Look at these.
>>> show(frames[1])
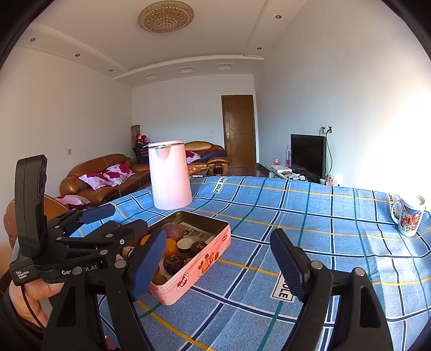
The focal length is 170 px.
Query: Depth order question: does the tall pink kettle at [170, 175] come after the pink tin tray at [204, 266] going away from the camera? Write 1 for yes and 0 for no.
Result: 1
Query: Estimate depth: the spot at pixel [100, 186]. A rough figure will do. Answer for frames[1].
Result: Roughly 190 centimetres
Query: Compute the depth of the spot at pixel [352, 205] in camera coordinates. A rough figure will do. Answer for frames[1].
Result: Roughly 36 centimetres
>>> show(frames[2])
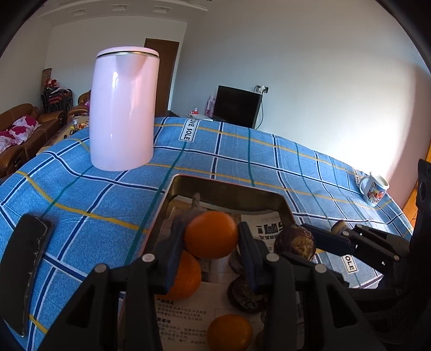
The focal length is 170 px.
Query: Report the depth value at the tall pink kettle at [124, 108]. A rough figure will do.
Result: Roughly 21 centimetres
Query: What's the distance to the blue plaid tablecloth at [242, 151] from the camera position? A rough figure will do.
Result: Roughly 39 centimetres
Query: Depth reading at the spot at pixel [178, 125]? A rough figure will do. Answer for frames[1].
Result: Roughly 418 centimetres
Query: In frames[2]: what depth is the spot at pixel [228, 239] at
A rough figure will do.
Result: Roughly 10 centimetres
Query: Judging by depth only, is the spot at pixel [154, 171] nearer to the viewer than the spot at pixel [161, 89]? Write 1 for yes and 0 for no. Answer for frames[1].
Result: 1
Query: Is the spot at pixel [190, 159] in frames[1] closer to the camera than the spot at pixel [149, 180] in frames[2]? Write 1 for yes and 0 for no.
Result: 0
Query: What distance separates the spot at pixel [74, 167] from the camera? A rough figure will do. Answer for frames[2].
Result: Roughly 23 centimetres
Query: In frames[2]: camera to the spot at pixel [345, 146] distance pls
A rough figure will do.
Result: Roughly 95 centimetres
